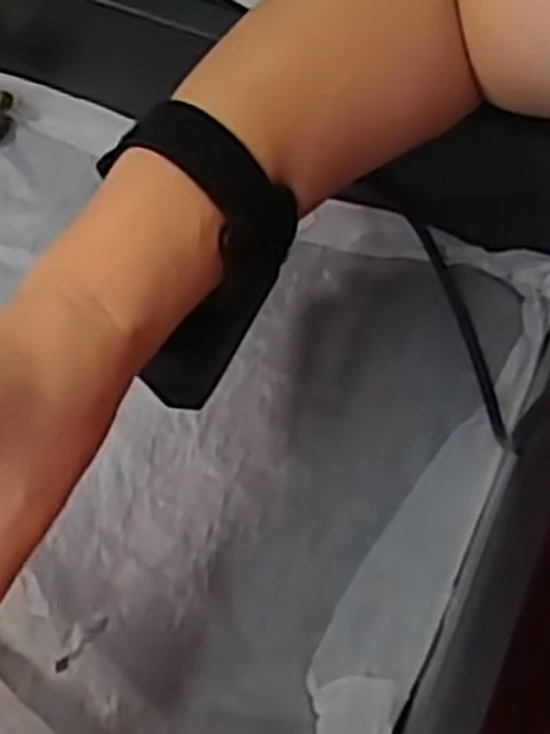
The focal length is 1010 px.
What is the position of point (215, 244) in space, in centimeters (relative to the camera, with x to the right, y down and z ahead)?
(-1.9, -3.9, 31.9)

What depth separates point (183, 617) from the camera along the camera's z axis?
0.40m

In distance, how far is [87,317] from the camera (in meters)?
0.30

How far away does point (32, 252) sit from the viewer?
1.542ft

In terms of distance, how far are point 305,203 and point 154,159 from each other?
0.181 feet

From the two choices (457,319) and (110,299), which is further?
(457,319)

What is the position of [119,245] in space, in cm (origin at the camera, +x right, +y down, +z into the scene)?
(-4.8, -3.8, 31.4)

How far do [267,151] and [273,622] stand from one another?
178 mm

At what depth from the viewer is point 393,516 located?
0.40 metres

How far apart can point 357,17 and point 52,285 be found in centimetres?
13.4

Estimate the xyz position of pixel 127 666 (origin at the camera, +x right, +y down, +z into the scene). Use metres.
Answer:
(-0.054, 0.109, 0.383)

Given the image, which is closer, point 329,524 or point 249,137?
point 249,137

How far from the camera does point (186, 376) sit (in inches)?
14.36

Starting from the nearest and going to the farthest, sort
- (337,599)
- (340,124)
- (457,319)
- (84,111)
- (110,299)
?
(110,299), (340,124), (337,599), (457,319), (84,111)

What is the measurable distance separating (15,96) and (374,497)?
0.867 ft

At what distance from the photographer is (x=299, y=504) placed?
0.41 m

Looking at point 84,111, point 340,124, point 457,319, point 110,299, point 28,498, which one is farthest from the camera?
point 84,111

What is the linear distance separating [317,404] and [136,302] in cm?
14.4

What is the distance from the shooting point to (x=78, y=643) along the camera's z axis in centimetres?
38.1

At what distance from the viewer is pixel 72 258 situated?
0.31 meters

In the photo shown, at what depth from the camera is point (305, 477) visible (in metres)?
0.42

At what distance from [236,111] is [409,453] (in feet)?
0.53

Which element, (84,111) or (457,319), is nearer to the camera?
(457,319)
